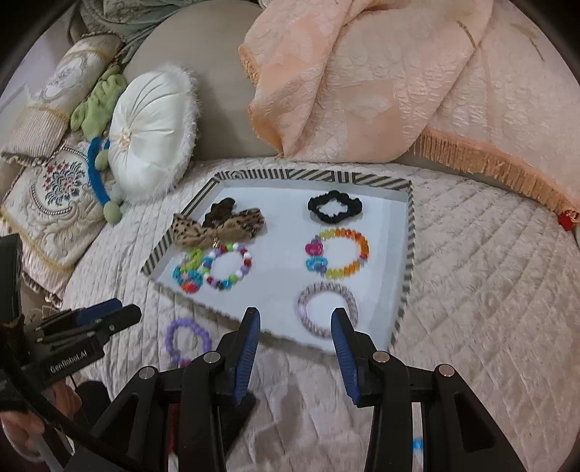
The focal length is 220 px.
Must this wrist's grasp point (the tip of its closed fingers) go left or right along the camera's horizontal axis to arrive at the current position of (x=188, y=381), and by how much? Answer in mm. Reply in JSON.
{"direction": "left", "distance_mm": 37}

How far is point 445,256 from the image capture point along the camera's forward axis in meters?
0.22

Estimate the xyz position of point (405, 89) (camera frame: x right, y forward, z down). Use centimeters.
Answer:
(16.2, 22.1, -24.0)

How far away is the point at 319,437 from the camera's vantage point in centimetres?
14.4

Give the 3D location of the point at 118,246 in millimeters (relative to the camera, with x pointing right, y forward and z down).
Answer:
(-407, 411, -26)

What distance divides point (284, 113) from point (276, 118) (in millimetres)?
21

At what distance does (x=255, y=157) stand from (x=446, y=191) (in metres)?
0.43

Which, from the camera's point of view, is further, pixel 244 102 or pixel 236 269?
pixel 244 102

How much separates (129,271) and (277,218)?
0.975ft

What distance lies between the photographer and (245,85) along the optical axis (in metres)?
0.37

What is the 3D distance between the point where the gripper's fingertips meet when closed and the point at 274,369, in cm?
9.6

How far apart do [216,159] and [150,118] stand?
231 millimetres

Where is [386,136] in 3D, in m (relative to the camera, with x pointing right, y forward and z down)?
(0.149, 0.292, -0.189)

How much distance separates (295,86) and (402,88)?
6.74 inches

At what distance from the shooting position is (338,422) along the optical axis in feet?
0.49

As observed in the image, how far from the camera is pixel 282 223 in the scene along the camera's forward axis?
0.996 feet

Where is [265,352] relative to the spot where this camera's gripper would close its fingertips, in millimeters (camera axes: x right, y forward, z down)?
(-27, 77, 57)

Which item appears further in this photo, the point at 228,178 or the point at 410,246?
the point at 228,178

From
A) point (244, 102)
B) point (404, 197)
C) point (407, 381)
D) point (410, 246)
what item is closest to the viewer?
point (407, 381)

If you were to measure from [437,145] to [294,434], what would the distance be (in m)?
0.41

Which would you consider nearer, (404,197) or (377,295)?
(377,295)

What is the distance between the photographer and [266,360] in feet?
0.66

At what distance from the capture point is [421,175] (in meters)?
0.31

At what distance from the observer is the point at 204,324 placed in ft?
0.79

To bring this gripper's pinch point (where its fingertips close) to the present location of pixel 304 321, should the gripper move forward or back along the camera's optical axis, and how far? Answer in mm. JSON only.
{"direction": "forward", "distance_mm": 81}

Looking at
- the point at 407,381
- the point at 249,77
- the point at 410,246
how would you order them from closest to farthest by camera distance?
the point at 407,381, the point at 410,246, the point at 249,77

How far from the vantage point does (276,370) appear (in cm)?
19.3
